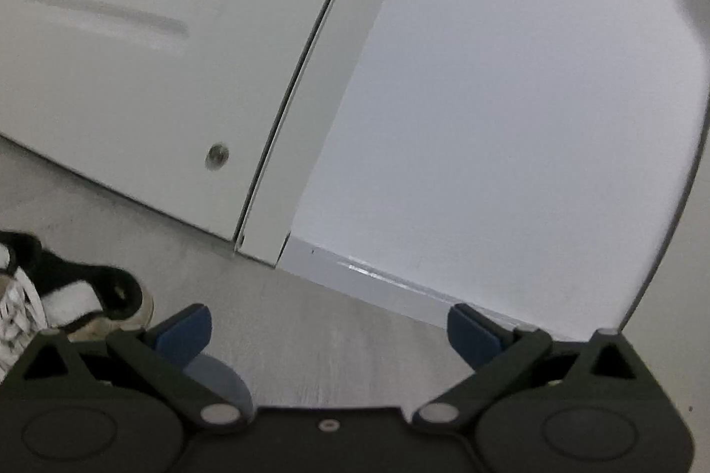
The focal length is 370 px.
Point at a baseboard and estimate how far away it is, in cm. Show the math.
Pixel: (303, 259)
Edges: (362, 300), (374, 269)
Size in pixels = √((374 − 362)² + (300 − 269)²) = 33 px
Actual size ≈ 5.7 cm
Distance from the camera = focal length × actual size / size in pixels = 370 × 5.7 / 33 = 63.9 cm
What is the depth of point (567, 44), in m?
0.49
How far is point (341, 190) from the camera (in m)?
0.58
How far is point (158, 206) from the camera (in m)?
0.59
